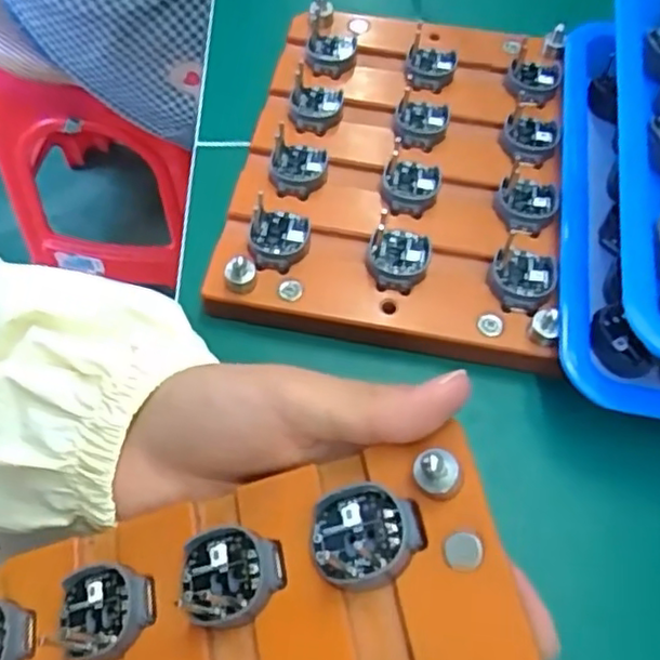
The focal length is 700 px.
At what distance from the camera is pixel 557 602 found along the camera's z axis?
9.67 inches

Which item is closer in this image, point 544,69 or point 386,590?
point 386,590

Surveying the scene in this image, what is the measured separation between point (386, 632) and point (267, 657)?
3.3 centimetres

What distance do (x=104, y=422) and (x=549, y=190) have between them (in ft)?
0.684

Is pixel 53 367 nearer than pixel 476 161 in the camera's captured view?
Yes

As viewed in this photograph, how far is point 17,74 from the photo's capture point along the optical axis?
0.750 m

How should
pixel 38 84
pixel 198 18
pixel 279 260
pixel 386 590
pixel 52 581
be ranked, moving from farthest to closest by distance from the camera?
pixel 38 84 > pixel 198 18 > pixel 279 260 > pixel 52 581 > pixel 386 590

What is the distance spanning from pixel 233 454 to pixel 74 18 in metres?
0.578

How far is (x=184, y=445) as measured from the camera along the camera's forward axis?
0.212 metres

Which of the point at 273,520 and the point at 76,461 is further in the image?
the point at 76,461

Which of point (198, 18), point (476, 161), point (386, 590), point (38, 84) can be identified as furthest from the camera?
point (38, 84)

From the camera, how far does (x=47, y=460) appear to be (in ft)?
0.752

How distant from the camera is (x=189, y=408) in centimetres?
21.4

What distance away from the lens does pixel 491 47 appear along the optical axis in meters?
0.354

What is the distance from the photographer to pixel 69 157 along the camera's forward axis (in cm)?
119.9

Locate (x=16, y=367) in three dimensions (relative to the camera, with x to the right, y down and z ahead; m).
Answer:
(-0.105, 0.012, 0.232)

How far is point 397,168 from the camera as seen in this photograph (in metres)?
0.312

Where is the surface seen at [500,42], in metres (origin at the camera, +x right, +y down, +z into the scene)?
(0.085, -0.144, 0.355)

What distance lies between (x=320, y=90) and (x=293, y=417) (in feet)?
0.642

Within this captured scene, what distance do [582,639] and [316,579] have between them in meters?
0.106

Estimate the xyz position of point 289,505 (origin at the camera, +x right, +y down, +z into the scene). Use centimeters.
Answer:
(-1.2, 5.0, 20.2)

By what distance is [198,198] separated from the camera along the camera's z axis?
34.0 centimetres

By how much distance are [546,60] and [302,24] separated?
12.4cm
